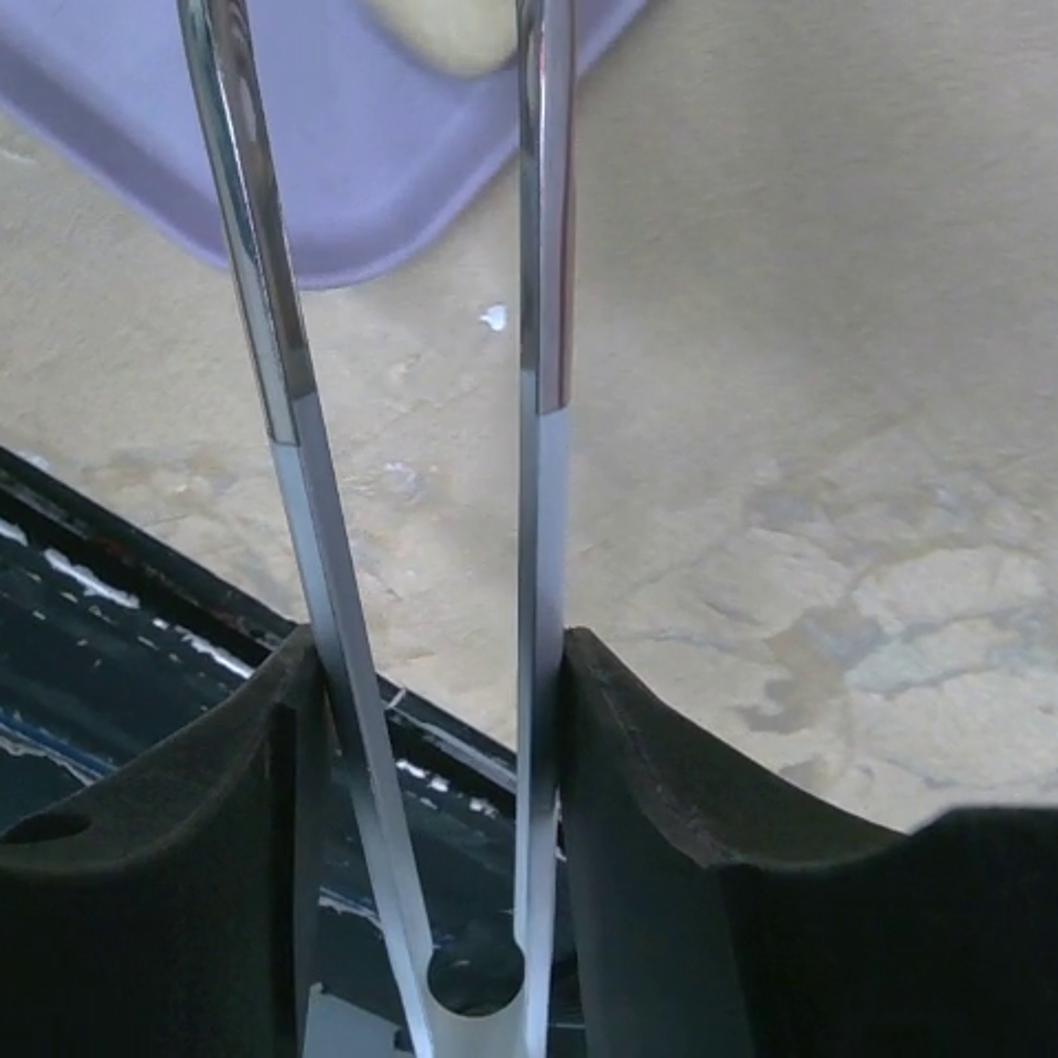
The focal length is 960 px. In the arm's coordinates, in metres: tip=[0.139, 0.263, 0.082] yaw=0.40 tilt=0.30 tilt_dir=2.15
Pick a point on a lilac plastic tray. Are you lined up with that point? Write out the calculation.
Lilac plastic tray: pixel (389, 133)
Going straight down, the gripper lands at: (467, 425)
Offset right in the picture ≈ -0.014 m
Offset up in the picture ≈ 0.061 m
Picture right, in the arm's axes = (cos(yaw), sin(yaw)) = (cos(0.40), sin(0.40)) = (0.921, 0.389)
Picture up, in the arm's axes = (-sin(yaw), cos(yaw)) = (-0.389, 0.921)
Move = offset right × picture right + offset up × picture up = -0.014 × (0.921, 0.389) + 0.061 × (-0.389, 0.921) = (-0.037, 0.051) m
Target = tip + move = (0.139, 0.263) + (-0.037, 0.051) = (0.102, 0.314) m
Distance to move = √((-0.037)² + 0.051²) = 0.063 m
Lined up (within 0.02 m)? 0.063 ≥ 0.02, so no
